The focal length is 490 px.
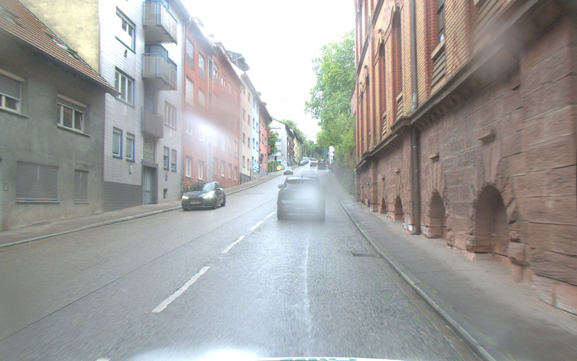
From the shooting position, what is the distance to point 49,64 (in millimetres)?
16993

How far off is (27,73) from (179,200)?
16896 mm

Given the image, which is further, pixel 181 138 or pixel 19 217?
pixel 181 138

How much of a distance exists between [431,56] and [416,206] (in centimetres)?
368

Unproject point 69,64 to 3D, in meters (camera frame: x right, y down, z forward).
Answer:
(-8.25, -3.97, 17.93)

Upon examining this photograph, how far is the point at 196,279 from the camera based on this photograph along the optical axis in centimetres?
735

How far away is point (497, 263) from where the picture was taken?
817cm

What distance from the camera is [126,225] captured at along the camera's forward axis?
55.3ft

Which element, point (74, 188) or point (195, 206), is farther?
point (195, 206)

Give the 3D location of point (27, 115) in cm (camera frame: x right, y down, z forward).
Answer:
(-870, -194, 1589)

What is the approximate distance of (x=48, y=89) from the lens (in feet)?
55.9

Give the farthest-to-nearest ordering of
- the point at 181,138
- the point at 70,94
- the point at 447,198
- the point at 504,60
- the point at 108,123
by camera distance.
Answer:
the point at 181,138 → the point at 108,123 → the point at 70,94 → the point at 447,198 → the point at 504,60

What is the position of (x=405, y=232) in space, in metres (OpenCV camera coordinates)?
(3.03, 1.42, 13.06)

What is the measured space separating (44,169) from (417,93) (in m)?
12.7

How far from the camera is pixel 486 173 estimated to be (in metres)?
8.04

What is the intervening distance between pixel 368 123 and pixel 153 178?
1286 cm

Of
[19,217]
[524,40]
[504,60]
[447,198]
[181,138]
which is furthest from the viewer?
[181,138]

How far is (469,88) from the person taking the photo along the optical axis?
28.0 ft

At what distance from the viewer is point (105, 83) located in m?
21.0

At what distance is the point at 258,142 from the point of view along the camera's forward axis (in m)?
73.4

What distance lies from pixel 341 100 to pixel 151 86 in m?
51.0

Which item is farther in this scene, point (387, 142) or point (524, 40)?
point (387, 142)

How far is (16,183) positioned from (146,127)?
36.9 feet
